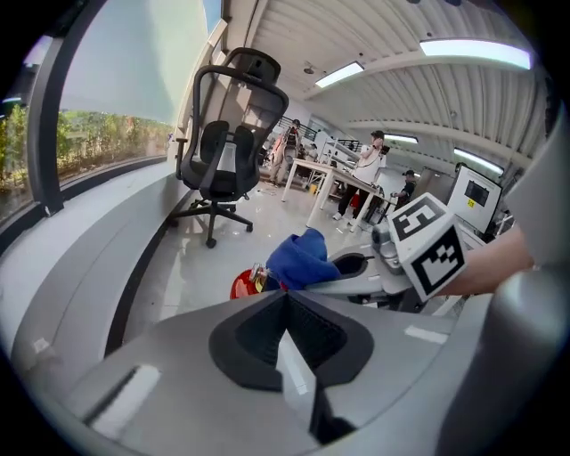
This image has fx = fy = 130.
In camera coordinates, the black office chair near (228, 146) has a depth of 24.5 inches.
The distance between the camera and the cloth near (303, 258) comes out to 6.1 inches.
The camera is separated from pixel (232, 112) by 22.7 inches.
The range from the camera to the extinguisher near (242, 284) is 9.0 inches.
